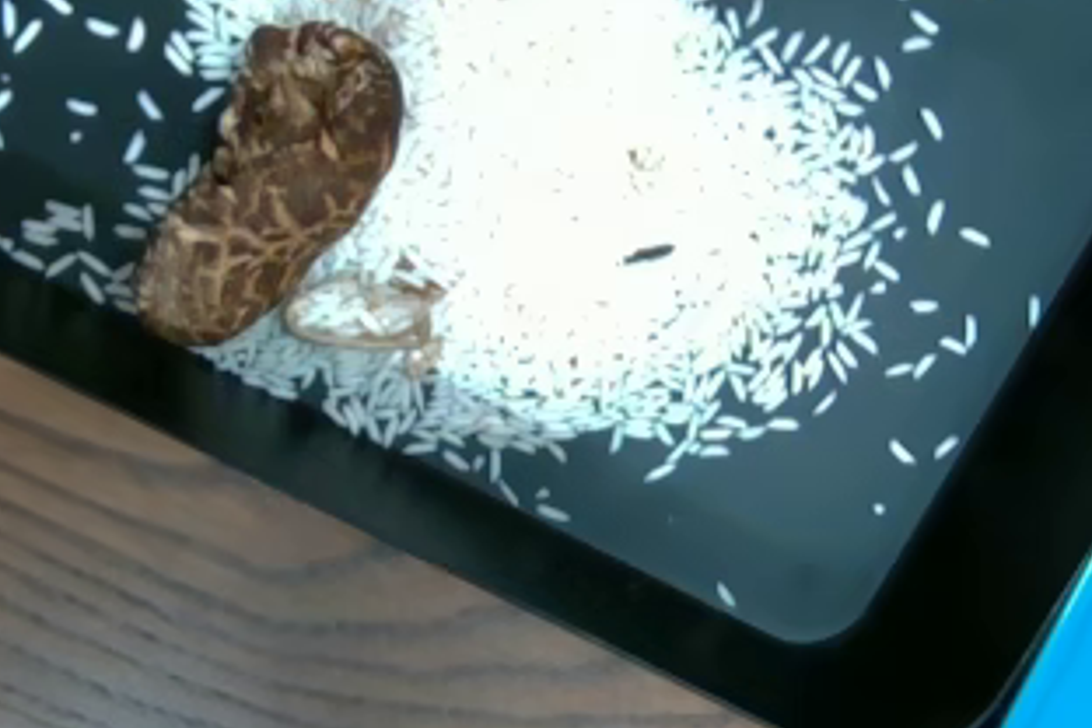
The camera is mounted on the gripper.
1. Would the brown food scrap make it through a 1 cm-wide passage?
no
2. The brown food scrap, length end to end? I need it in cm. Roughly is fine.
roughly 6 cm
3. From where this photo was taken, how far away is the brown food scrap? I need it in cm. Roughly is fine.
roughly 20 cm
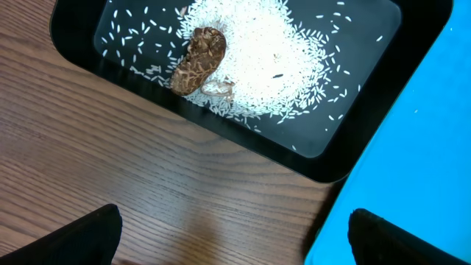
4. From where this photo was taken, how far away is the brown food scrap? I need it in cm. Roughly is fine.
roughly 20 cm
